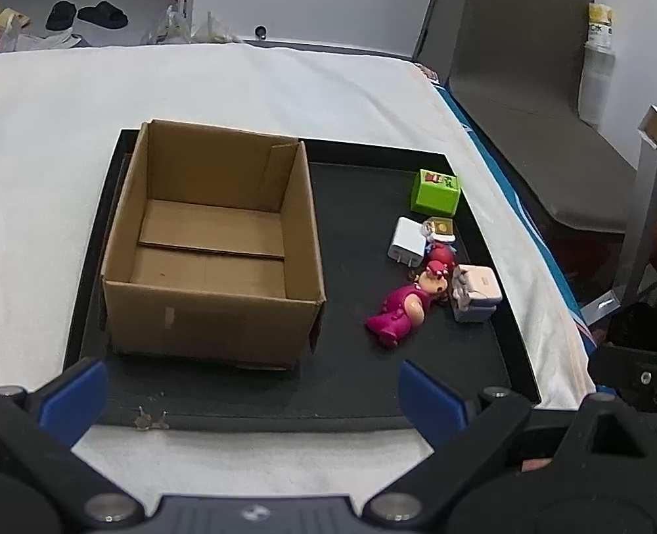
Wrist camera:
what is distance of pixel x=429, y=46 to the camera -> 170.8 centimetres from the camera.
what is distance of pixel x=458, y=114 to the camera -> 76.5 centimetres from the camera.
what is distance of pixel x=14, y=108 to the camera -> 53.4 centimetres from the camera.
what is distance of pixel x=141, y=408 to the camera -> 32.3 centimetres from the camera.
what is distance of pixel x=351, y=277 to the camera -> 46.8 centimetres from the camera.
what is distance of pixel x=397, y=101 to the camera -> 71.9 centimetres from the camera.
